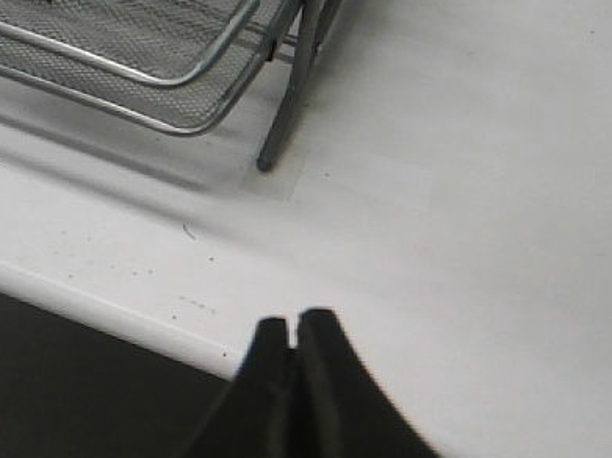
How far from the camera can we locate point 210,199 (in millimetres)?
426

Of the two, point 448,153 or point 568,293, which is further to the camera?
point 448,153

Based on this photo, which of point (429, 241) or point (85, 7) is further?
point (85, 7)

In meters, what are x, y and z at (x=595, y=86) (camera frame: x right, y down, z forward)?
(0.188, -0.093, 0.501)

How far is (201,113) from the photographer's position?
40.1 cm

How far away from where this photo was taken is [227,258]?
0.409 metres

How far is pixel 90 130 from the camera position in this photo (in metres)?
0.440

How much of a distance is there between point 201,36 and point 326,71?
3.24 inches

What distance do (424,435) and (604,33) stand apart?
0.315 meters

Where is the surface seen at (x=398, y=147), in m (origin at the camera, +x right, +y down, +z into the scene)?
(0.055, -0.049, 0.458)

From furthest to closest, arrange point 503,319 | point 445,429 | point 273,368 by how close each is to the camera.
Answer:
point 503,319
point 445,429
point 273,368

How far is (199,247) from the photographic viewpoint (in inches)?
16.13

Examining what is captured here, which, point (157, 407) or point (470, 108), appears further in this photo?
point (157, 407)

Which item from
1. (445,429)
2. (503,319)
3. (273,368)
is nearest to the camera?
(273,368)

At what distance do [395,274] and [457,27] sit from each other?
19.9cm

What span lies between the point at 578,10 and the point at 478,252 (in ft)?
0.727

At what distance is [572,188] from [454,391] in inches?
5.93

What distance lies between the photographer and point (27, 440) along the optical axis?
1044 millimetres

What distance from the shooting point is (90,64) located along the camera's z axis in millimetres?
337

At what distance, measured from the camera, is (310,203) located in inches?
17.00

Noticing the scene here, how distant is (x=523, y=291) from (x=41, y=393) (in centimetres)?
83.4

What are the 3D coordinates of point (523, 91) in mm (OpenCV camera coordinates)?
(139, -88, 493)

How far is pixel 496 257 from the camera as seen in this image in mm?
427
